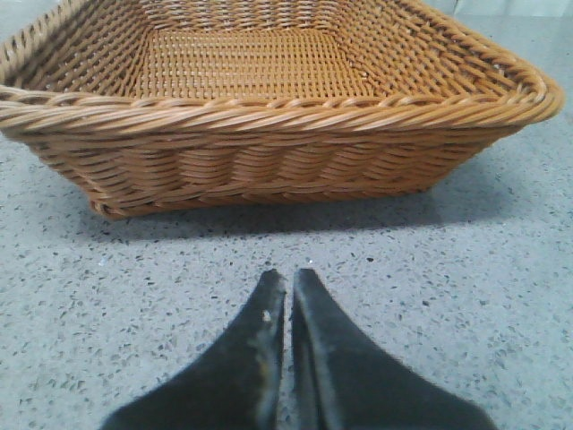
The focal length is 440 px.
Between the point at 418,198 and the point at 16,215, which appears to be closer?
the point at 16,215

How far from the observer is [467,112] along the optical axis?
162 mm

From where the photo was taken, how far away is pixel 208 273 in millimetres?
178

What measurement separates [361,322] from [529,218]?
11.5 centimetres

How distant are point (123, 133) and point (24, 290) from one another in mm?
74

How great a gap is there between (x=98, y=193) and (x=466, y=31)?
0.215m

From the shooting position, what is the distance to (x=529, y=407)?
0.140 meters

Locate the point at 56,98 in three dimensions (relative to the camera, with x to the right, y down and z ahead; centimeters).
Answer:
(-7.5, -3.2, 14.5)

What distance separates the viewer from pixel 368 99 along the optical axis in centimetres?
16.2

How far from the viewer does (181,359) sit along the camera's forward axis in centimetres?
14.7

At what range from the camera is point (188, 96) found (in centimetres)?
29.7

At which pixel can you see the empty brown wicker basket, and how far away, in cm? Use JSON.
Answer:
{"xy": [269, 152], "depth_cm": 17.1}

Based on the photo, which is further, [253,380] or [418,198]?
[418,198]

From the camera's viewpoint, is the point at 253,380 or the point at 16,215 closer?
the point at 253,380

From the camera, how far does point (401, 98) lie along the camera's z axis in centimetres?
16.4

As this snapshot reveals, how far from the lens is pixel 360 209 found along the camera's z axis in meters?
0.218

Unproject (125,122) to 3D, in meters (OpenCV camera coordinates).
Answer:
(-0.052, -0.024, 0.144)

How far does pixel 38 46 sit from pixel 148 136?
96mm
